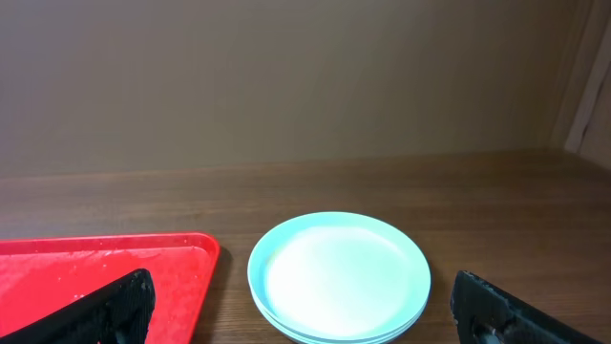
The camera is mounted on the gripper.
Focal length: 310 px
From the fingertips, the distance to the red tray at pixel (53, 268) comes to 16 inches.
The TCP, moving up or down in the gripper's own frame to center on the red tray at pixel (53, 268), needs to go 8 inches down.
